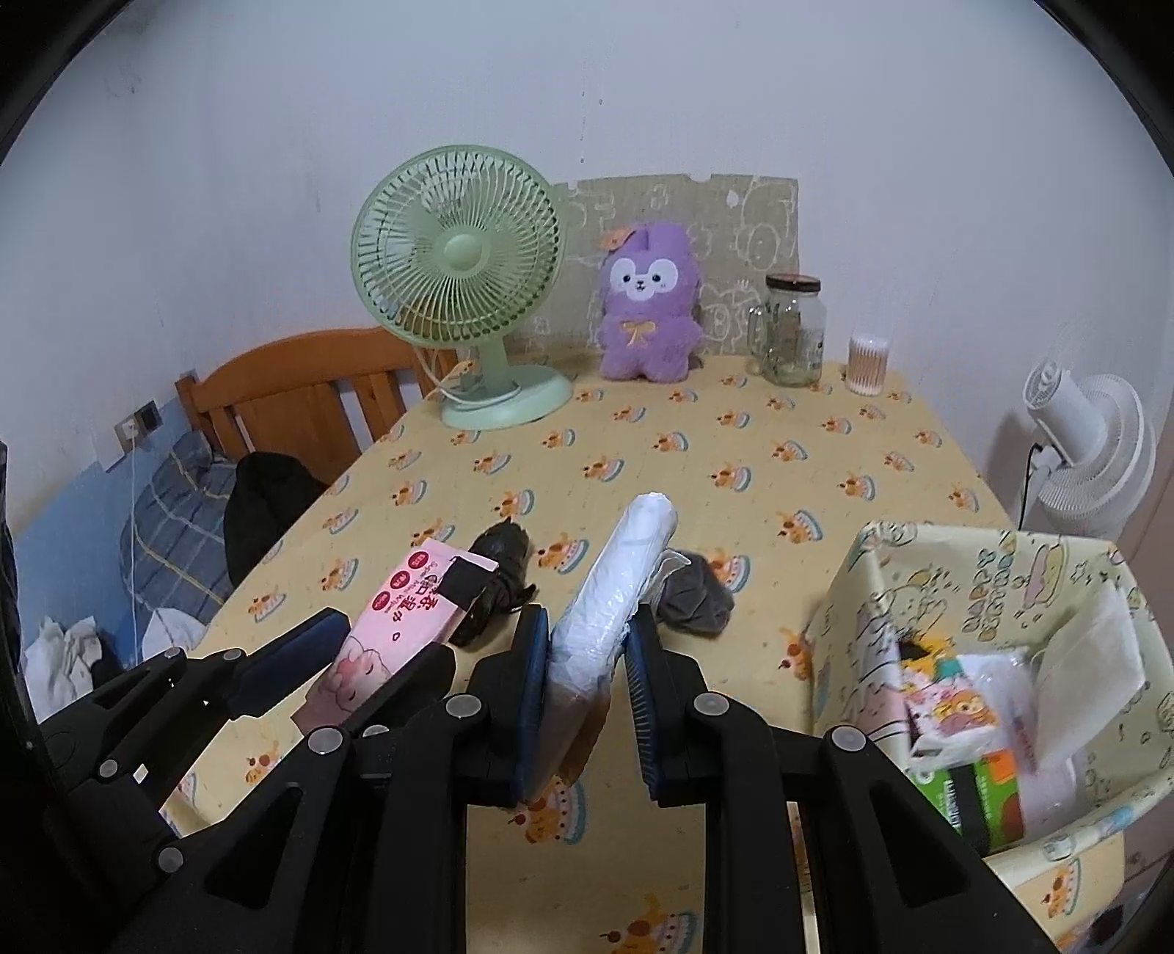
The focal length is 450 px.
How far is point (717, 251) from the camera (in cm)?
54.8
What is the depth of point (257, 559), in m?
0.66
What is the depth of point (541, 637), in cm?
10.5
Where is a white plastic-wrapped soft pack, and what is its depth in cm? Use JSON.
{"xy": [633, 564], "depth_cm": 11.8}
